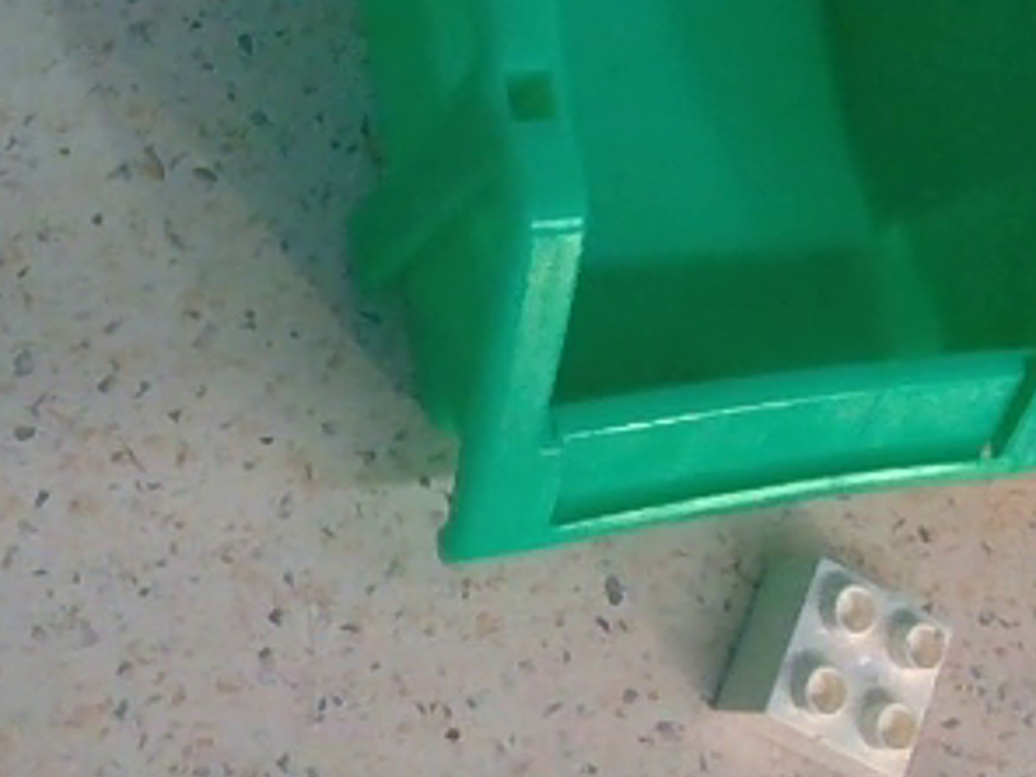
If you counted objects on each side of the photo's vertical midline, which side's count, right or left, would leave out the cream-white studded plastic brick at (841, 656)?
Left
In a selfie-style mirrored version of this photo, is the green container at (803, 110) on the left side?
Yes
